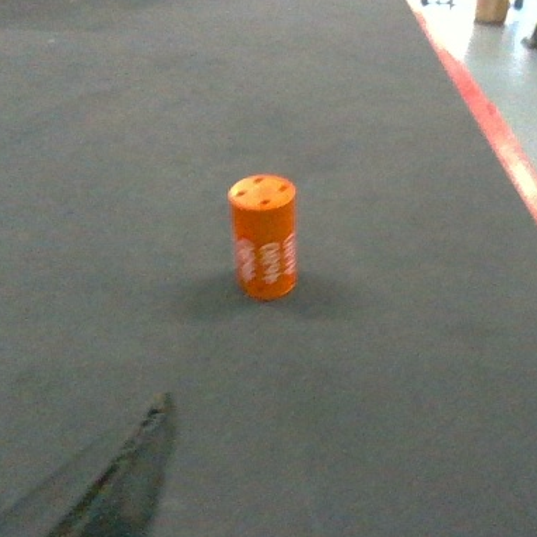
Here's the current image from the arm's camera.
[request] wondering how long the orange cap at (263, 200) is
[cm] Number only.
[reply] 8.8
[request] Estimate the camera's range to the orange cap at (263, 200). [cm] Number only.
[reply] 37.2
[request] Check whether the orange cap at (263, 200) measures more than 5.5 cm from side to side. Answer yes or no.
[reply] No
